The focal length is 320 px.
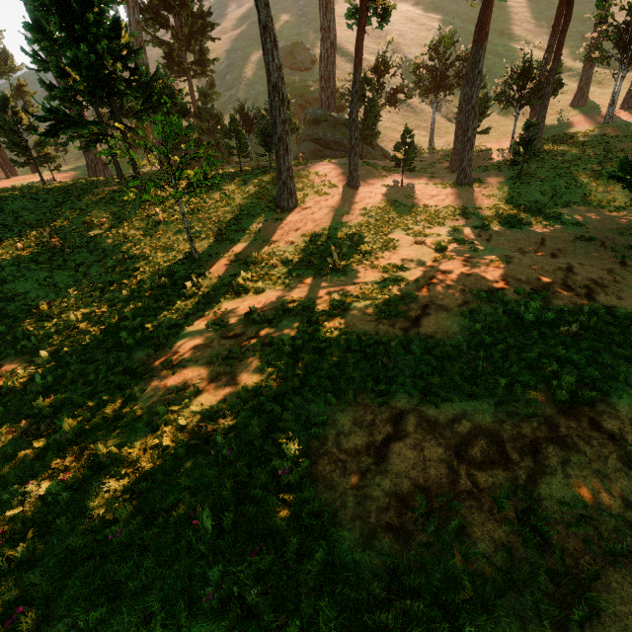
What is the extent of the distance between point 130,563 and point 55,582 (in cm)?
102

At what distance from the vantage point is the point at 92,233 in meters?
15.5

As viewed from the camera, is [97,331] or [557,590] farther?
[97,331]

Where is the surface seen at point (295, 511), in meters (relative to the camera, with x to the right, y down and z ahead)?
(-0.29, 2.84, 4.59)

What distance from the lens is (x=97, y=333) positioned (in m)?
10.1

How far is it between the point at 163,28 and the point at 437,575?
42570 millimetres

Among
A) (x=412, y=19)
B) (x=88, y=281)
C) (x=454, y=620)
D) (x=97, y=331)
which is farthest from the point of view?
(x=412, y=19)

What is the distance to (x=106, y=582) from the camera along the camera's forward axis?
4.16 m

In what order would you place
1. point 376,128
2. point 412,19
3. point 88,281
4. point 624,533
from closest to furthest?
point 624,533 → point 88,281 → point 376,128 → point 412,19

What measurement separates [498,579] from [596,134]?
35203 millimetres

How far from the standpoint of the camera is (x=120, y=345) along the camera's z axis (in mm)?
9273

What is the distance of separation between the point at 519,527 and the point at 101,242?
17.4 m

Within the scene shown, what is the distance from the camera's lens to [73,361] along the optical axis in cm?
859

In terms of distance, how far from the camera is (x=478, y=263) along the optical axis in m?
11.4

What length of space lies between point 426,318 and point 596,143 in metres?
28.2

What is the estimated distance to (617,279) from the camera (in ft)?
31.4

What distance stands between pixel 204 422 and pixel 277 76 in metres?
15.7

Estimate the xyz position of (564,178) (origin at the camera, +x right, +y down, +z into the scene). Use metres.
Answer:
(16.31, -9.05, 20.75)

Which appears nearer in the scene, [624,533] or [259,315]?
[624,533]

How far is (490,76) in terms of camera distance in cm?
4112

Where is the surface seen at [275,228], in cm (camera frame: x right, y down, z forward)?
(-206, -439, 1586)

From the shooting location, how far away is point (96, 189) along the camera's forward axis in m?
20.5

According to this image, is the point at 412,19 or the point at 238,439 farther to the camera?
the point at 412,19
